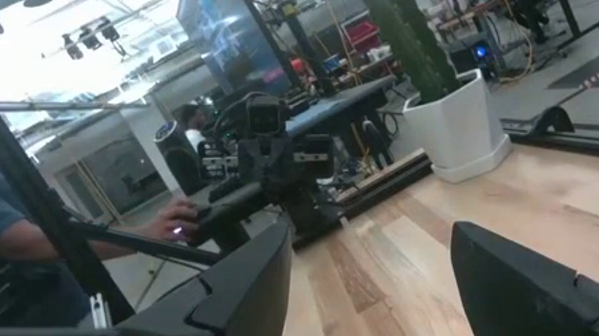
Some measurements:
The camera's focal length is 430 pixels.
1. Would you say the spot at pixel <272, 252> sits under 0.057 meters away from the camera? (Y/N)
N.
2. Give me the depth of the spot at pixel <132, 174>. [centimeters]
446 centimeters.
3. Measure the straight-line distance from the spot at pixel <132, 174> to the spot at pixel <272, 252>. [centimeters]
467 centimeters.
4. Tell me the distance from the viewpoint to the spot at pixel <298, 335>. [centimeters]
51 centimeters.
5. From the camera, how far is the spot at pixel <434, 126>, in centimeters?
65 centimeters.
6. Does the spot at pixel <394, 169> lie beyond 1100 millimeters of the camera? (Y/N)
N.
